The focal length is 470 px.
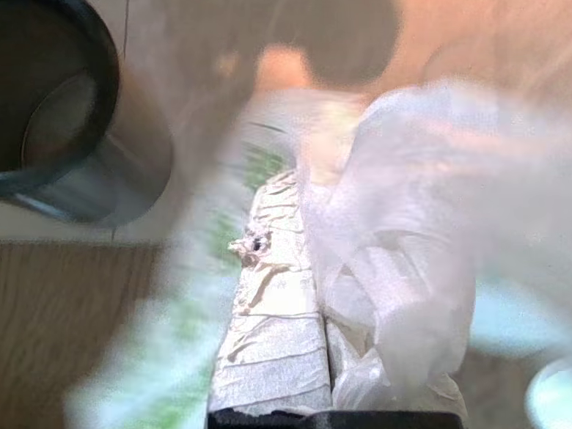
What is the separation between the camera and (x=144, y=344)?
2.301 feet

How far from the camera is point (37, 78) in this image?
0.504 metres

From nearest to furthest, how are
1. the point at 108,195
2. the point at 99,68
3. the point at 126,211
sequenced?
1. the point at 99,68
2. the point at 108,195
3. the point at 126,211

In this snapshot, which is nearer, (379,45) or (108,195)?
(108,195)

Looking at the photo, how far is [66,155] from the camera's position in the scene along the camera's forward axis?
408 mm

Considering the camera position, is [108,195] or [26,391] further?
[26,391]

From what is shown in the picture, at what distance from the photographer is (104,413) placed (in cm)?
68.6

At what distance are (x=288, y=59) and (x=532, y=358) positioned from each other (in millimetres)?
626

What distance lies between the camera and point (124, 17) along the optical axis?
2.456 ft

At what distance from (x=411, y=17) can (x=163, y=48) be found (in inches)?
16.39

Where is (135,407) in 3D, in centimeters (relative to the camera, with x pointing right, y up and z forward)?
(-22.4, -28.6, 69.2)

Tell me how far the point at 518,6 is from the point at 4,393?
103.5 cm

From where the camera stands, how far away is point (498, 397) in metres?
0.768

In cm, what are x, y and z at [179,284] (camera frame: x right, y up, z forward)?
(-16.3, -10.7, 71.6)

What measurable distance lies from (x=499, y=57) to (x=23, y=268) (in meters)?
0.840

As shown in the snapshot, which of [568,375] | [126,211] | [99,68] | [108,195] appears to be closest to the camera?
[99,68]

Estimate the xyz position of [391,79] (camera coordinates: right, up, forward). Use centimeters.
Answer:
(17.2, 22.2, 79.1)

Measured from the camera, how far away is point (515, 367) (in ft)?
2.543

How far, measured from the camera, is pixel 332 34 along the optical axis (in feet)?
2.582

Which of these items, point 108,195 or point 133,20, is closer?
point 108,195

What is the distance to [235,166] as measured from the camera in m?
0.743

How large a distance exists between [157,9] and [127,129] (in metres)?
0.366

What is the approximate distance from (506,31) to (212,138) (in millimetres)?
538
